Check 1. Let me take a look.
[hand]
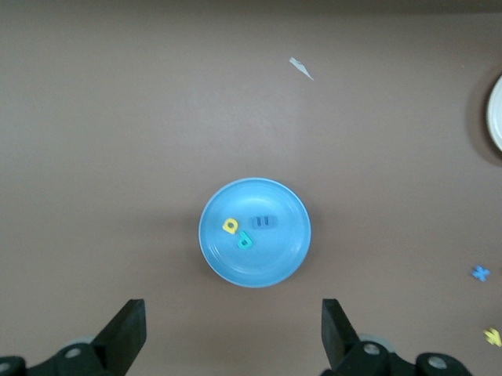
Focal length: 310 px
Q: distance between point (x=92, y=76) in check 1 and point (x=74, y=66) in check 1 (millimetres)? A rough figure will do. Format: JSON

{"answer_mm": 34}

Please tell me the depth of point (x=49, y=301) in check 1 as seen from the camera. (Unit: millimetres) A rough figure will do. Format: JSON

{"answer_mm": 560}

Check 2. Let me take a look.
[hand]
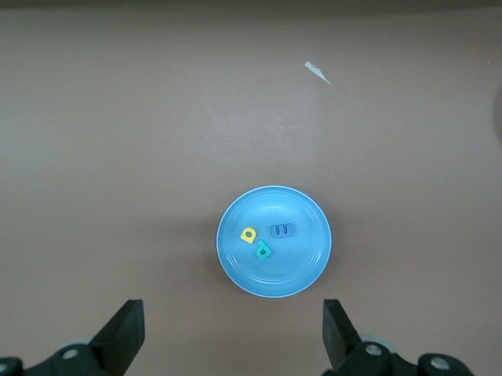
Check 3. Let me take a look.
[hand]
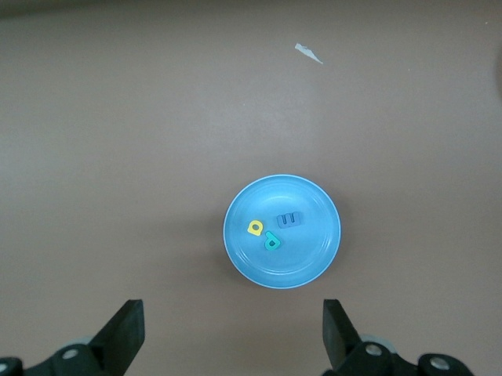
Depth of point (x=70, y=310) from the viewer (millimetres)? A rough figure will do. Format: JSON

{"answer_mm": 555}

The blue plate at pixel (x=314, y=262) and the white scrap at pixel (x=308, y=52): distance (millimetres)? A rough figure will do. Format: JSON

{"answer_mm": 356}

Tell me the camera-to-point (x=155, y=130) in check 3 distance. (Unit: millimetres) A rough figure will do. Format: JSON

{"answer_mm": 520}

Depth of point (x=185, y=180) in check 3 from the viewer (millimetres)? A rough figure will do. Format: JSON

{"answer_mm": 528}

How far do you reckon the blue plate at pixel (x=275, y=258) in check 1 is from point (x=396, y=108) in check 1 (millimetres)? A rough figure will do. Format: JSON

{"answer_mm": 351}

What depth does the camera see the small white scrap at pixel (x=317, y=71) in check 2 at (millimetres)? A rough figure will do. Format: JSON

{"answer_mm": 521}

